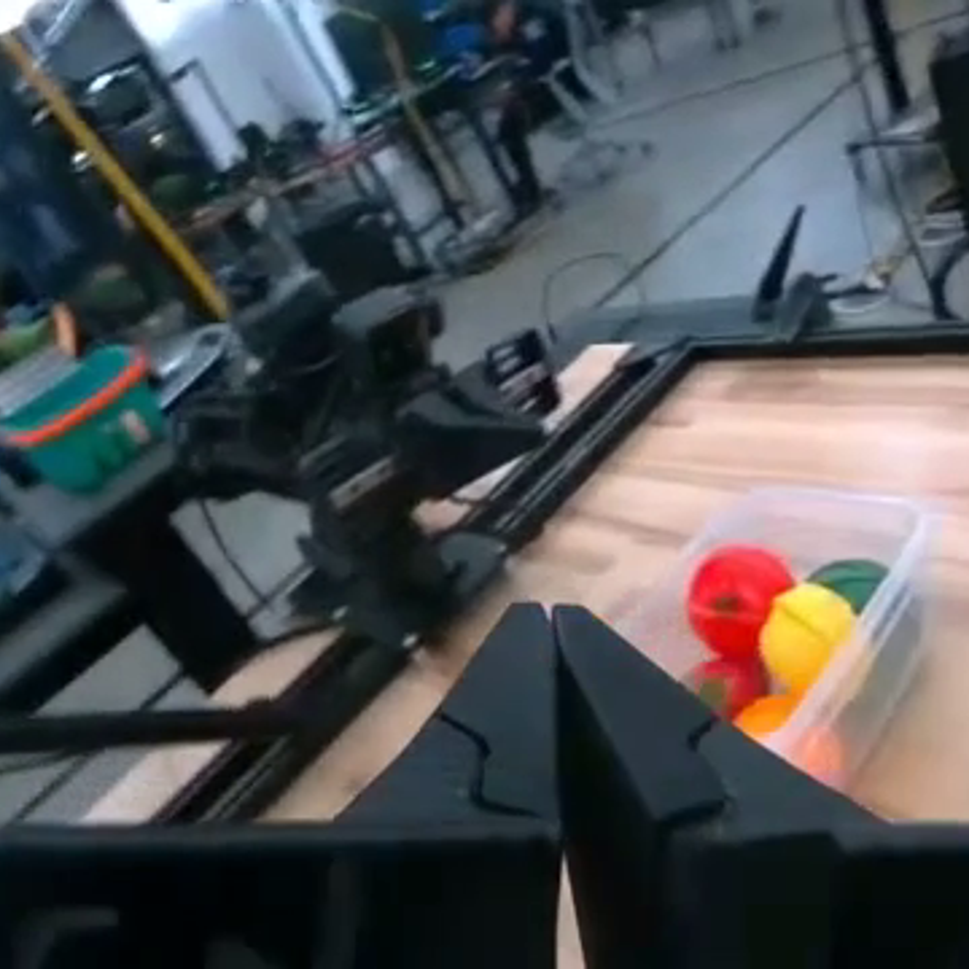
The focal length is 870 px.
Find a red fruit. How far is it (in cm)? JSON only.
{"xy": [744, 577], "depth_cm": 45.2}
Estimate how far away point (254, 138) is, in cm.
519.3
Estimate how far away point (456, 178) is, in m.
5.20
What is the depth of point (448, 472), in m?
0.49
